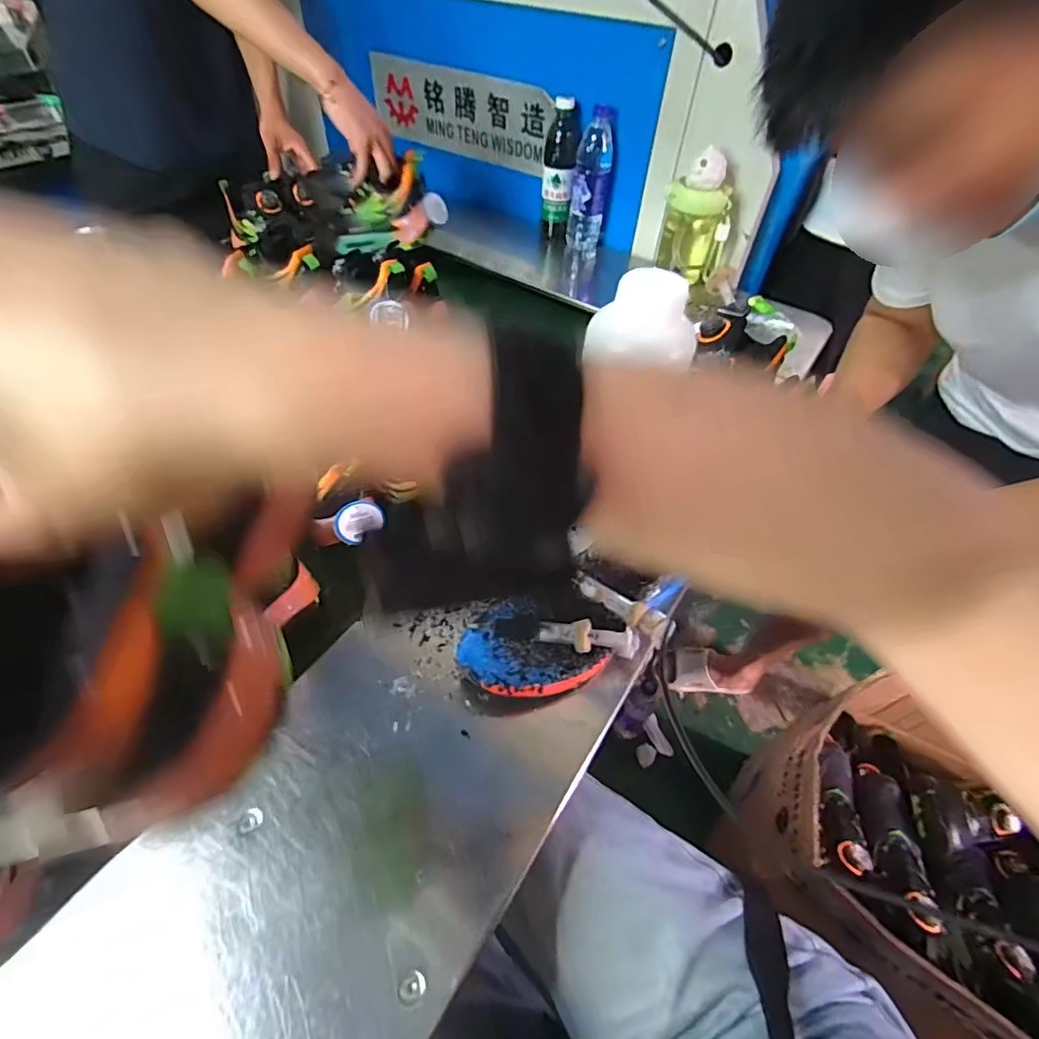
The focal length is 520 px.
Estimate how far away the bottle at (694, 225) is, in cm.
90.6
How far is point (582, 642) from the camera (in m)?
0.430
